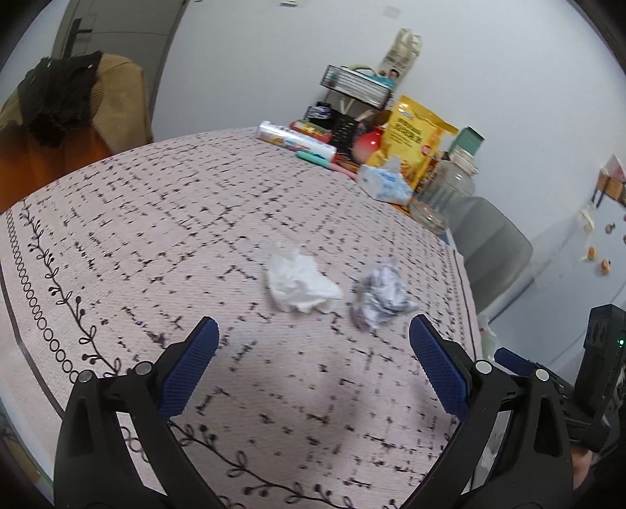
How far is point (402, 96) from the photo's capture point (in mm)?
580

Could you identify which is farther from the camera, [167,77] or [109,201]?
[167,77]

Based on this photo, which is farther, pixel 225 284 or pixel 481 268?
pixel 481 268

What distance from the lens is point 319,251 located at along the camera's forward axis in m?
0.31

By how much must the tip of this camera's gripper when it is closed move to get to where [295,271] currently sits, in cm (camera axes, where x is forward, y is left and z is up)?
(6.4, 1.4, 1.8)

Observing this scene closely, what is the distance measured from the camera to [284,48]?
83.7cm

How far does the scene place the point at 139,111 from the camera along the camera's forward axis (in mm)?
402

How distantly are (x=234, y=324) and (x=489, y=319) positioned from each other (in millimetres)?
1444

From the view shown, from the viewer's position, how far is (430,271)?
405mm

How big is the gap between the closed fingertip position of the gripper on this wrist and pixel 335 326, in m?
0.11

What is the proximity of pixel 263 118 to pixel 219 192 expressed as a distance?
37.18 inches

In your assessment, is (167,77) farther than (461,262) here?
Yes

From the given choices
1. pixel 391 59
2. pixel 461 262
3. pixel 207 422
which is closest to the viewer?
pixel 207 422

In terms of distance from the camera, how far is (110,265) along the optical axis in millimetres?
163

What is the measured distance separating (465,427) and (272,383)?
0.494 ft

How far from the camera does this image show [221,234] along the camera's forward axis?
25.7 cm

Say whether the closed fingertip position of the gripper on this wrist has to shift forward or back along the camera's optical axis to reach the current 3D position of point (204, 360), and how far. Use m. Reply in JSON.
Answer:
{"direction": "back", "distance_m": 0.039}

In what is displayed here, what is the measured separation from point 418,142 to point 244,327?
701mm

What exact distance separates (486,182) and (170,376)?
3.777 ft

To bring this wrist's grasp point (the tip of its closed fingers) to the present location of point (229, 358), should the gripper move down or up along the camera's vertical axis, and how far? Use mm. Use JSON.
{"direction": "down", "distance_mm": 47}

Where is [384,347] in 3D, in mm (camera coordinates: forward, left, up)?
(233, -76, -102)

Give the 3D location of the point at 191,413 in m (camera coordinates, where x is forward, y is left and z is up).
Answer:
(0.119, 0.081, -0.109)

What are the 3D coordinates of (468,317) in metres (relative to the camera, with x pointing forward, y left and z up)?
(0.354, -0.279, -0.119)

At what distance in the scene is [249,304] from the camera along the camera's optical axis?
0.21 m

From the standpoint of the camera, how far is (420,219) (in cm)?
56.9

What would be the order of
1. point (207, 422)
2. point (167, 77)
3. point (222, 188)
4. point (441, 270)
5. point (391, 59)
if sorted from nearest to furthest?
point (207, 422)
point (222, 188)
point (441, 270)
point (391, 59)
point (167, 77)

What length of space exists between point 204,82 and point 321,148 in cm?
108.5
